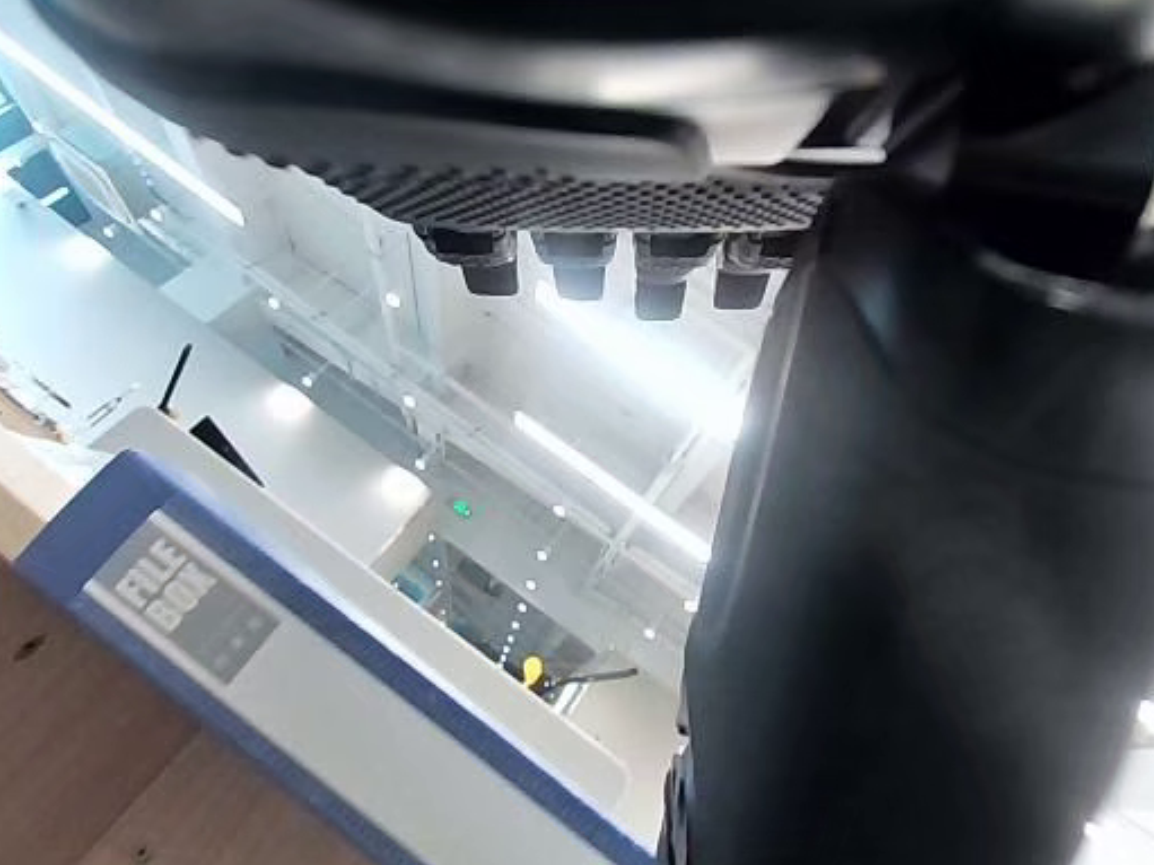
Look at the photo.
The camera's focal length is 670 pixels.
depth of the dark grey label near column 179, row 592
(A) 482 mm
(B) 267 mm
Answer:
(B)
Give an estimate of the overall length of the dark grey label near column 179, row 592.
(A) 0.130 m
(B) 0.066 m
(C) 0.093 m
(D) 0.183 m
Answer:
(B)
